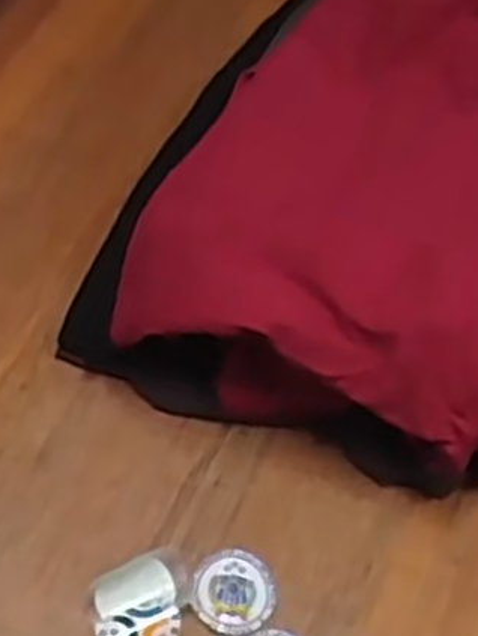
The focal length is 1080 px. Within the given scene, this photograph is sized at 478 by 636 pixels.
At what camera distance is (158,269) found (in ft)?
2.736

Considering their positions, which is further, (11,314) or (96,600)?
(11,314)

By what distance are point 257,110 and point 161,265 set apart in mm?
222

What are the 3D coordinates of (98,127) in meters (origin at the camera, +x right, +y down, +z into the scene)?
(-0.139, -0.187, 1.069)

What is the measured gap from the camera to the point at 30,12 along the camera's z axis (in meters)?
1.133

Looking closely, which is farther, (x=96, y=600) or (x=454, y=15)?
(x=454, y=15)

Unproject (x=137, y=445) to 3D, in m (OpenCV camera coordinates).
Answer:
(-0.081, 0.102, 0.854)

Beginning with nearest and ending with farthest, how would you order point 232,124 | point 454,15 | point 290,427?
point 290,427 → point 232,124 → point 454,15

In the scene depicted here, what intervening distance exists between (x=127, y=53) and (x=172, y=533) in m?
0.558

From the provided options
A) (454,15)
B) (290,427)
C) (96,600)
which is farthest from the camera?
(454,15)

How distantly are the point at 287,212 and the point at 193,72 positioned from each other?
1.072ft

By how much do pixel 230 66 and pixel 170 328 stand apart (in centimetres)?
42.0

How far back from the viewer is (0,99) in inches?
41.87

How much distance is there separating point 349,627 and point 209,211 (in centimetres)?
34.3

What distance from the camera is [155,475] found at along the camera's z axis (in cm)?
83.6

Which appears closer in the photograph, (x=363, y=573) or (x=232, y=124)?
(x=363, y=573)

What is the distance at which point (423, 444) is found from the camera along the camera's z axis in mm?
783

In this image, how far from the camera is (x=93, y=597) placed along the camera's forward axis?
2.495 ft

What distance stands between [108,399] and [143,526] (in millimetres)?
116

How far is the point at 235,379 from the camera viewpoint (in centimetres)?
82.0

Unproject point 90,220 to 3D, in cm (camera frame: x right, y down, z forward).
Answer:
(-13.5, -8.8, 98.4)

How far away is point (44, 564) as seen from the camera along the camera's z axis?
782 millimetres

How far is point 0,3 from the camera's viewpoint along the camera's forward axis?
1.145 m
